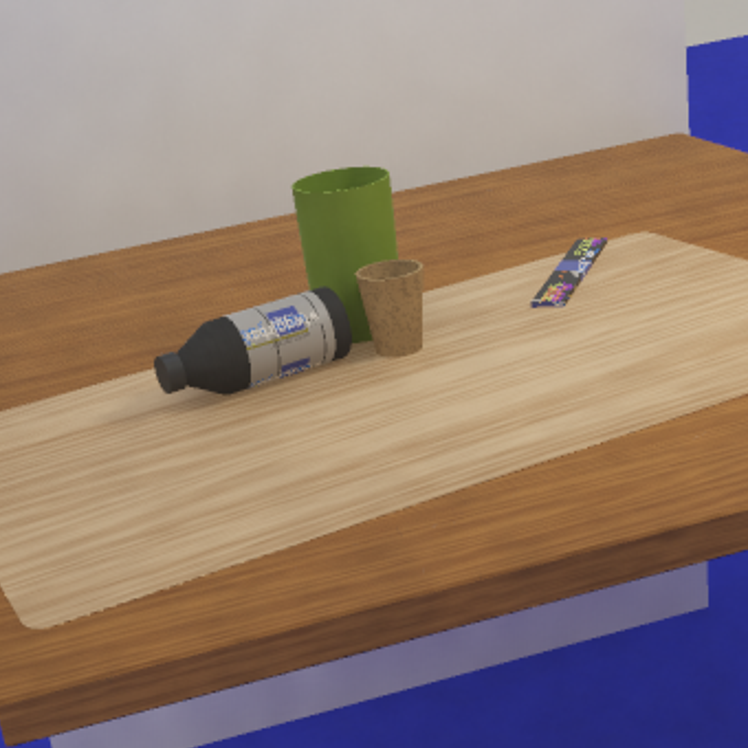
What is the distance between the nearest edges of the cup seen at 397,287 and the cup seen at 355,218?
Approx. 0.7 cm
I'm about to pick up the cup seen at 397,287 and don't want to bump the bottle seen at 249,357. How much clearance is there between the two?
Approx. 1.9 cm
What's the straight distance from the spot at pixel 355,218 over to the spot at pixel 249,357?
Approx. 15.0 cm
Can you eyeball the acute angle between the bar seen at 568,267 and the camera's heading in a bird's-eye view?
Approx. 22 degrees
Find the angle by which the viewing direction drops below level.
Approx. 20 degrees
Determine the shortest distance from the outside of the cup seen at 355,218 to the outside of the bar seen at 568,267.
Approx. 10.6 cm
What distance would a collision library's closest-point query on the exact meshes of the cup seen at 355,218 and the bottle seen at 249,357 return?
Approx. 1.4 cm
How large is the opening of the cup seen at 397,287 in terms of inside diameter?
Approx. 4.7 cm
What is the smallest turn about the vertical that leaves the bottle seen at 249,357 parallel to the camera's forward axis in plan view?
Approx. 62 degrees
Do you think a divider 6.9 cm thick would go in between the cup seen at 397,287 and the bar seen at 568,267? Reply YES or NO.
YES
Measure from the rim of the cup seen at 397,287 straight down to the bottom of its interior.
Approx. 5.9 cm
